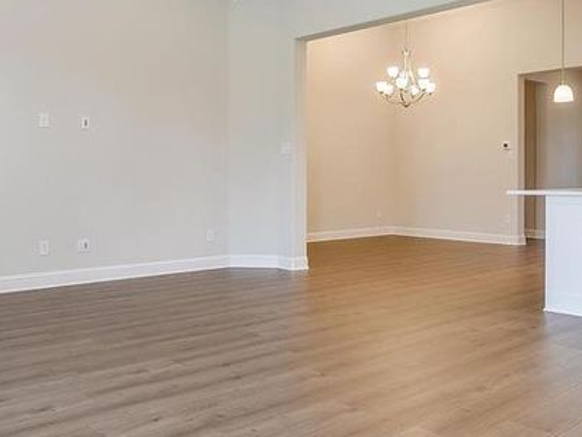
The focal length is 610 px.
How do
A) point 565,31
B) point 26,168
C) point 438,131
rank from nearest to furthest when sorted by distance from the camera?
point 26,168 < point 565,31 < point 438,131

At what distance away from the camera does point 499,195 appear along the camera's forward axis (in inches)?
381

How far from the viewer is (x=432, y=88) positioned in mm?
9660

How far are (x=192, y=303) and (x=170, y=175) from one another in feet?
6.55

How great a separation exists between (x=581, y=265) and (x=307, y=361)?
2.52m

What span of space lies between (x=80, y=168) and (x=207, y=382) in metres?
3.53

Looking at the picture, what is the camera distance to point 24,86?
5.68m

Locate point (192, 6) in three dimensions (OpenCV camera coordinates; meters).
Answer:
(-1.11, -2.41, 6.82)

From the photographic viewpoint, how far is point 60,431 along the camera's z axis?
269 cm

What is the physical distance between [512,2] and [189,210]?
617cm

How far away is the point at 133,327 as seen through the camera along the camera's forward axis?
14.6ft

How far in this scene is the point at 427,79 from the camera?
9.22 meters

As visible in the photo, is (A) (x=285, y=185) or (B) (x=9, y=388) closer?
(B) (x=9, y=388)

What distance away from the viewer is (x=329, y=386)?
3206 mm

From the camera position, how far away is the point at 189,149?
6891 mm

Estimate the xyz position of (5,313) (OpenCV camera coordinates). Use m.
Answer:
(-2.22, 0.73, 4.87)

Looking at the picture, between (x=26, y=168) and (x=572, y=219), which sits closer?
(x=572, y=219)

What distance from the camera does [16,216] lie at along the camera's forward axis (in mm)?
5724

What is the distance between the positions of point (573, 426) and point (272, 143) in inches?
197

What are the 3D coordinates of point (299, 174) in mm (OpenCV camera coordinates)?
(97, -527, 7051)

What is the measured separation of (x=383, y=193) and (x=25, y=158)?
671 centimetres

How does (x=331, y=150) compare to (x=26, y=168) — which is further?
(x=331, y=150)

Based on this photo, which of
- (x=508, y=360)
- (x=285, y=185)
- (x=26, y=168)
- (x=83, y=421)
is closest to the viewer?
(x=83, y=421)
